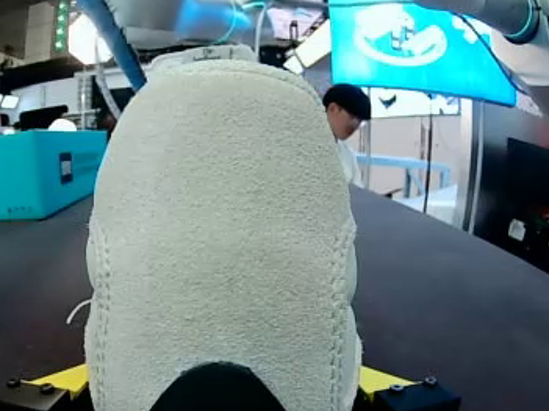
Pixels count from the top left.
* **shallower of the spot at pixel x=78, y=307 and the spot at pixel x=185, y=247:** the spot at pixel x=185, y=247
* **shallower of the spot at pixel x=404, y=314 and the spot at pixel x=477, y=233:** the spot at pixel x=404, y=314
* **shallower of the spot at pixel x=488, y=330 and the spot at pixel x=146, y=283:** the spot at pixel x=146, y=283
* **Euclidean the spot at pixel x=146, y=283–the spot at pixel x=477, y=233:** 207 cm
* **the spot at pixel x=2, y=97 camera range:** 434 cm
* **the spot at pixel x=404, y=314 ↔ the spot at pixel x=78, y=307 distance:** 23 cm
* **3D dist the spot at pixel x=2, y=97 to the spot at pixel x=185, y=247:** 683 cm
